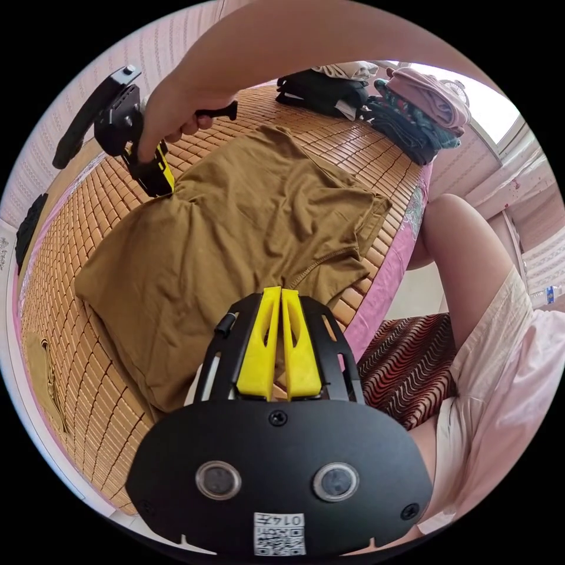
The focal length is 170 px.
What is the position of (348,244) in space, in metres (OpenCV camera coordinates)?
(0.090, -0.062, 0.221)

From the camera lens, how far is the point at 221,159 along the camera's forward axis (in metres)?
0.250

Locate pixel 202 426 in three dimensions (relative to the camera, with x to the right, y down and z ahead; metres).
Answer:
(-0.028, 0.047, 0.040)

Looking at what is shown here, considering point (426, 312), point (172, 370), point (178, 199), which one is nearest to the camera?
point (172, 370)

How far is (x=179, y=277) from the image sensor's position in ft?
0.636

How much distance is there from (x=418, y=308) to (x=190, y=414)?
136.2 centimetres

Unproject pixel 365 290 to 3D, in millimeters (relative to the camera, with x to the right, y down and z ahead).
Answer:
(114, 3, 217)

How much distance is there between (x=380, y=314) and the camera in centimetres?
23.5

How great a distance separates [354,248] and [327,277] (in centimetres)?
6.0

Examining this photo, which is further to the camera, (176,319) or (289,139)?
(289,139)

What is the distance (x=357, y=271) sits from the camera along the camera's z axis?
217mm

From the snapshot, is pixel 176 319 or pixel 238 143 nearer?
pixel 176 319

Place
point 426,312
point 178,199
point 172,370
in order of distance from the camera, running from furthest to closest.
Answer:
point 426,312, point 178,199, point 172,370

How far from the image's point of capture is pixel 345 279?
21.4 cm

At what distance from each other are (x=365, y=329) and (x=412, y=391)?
0.247m

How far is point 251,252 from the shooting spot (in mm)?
211

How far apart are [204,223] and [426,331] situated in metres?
0.607

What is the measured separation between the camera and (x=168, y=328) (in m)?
0.177

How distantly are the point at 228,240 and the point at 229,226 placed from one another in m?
0.023

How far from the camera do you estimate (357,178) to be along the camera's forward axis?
11.29 inches

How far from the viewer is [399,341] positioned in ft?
1.471

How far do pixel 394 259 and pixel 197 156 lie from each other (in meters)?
0.450

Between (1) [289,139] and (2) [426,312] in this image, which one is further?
(2) [426,312]
